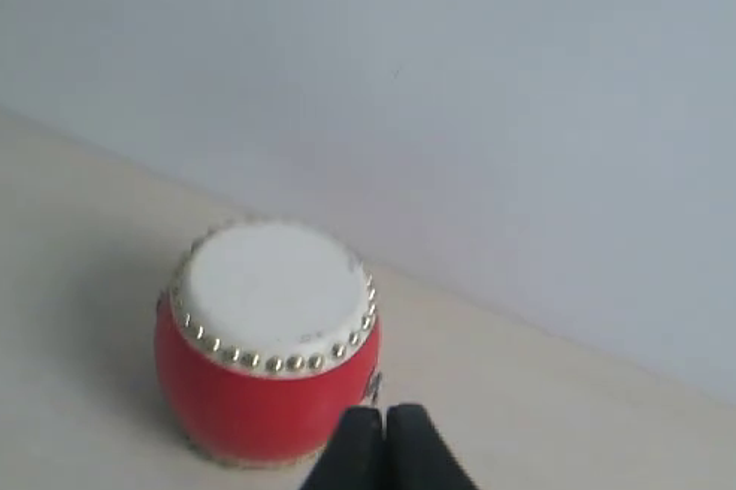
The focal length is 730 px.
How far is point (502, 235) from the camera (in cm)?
56.0
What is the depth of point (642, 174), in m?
0.49
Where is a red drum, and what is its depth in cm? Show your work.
Position in the image: (266, 311)
Edges: (267, 220), (267, 465)
Size in pixels = 465 - 220 = 245 px
True size ≈ 15.1 cm
Depth = focal length * true size / size in pixels = 730 * 15.1 / 245 = 45.0 cm
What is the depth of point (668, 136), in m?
0.47
